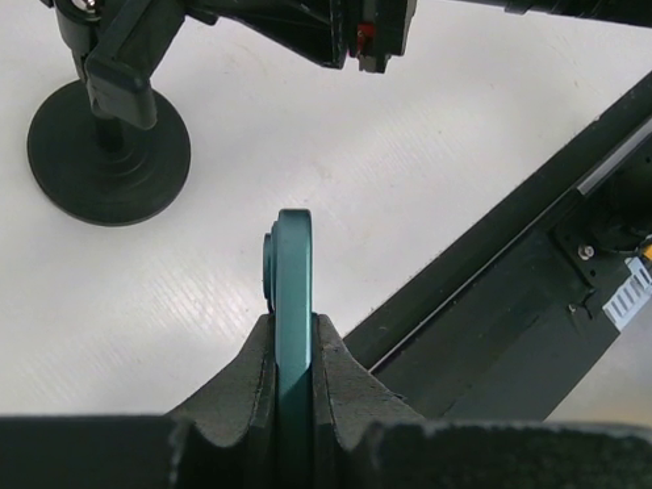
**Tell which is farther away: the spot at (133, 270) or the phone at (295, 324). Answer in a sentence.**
Depth comparison of the spot at (133, 270) and the phone at (295, 324): the farther is the spot at (133, 270).

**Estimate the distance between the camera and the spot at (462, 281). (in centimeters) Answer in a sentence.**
The photo places the spot at (462, 281) at a depth of 45.0 cm.

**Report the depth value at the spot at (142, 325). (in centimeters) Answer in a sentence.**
In this image, the depth of the spot at (142, 325) is roughly 35.4 cm.

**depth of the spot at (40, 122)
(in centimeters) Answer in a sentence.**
The distance from the camera to the spot at (40, 122) is 34.5 cm.

